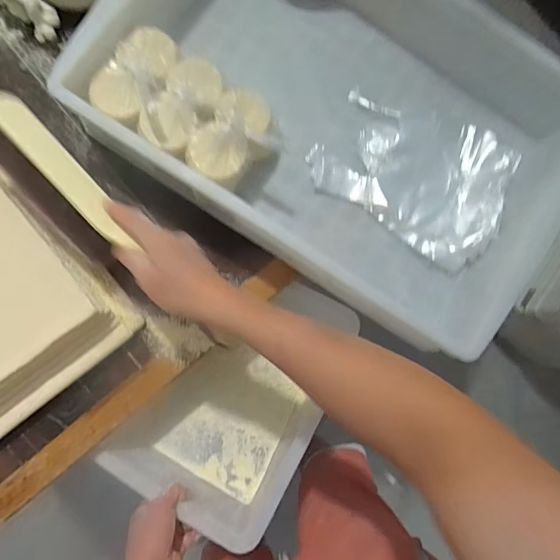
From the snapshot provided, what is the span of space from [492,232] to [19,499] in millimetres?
741

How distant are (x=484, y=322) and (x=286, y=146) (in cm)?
36.8

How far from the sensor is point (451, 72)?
70.6cm

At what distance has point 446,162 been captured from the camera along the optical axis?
2.065 ft

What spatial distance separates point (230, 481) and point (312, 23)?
743 millimetres

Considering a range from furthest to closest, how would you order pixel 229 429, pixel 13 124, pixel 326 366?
pixel 229 429, pixel 13 124, pixel 326 366

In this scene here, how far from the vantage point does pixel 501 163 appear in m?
0.608

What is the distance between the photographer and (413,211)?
0.607m

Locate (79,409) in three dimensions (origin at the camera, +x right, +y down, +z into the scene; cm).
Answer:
(-26.9, 17.3, 54.0)

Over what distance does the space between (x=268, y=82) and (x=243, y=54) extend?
0.055m

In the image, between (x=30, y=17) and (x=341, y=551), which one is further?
(x=341, y=551)

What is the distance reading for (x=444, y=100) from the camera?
63.3 cm

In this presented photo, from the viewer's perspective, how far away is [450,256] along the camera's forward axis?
60.7cm

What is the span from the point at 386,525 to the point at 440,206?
481 millimetres

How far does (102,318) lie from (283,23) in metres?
0.522

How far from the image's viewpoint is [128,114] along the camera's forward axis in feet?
1.672

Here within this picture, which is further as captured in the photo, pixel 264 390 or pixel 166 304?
pixel 264 390

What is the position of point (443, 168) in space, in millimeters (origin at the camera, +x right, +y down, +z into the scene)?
(254, -174, 627)

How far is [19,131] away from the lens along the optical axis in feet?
1.388

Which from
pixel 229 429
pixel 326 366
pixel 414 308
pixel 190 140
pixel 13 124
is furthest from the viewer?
pixel 229 429

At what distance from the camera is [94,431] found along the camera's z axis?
1.759ft

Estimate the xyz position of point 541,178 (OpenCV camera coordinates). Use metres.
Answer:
(0.378, -0.147, 0.583)

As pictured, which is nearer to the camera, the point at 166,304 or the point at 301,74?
the point at 166,304
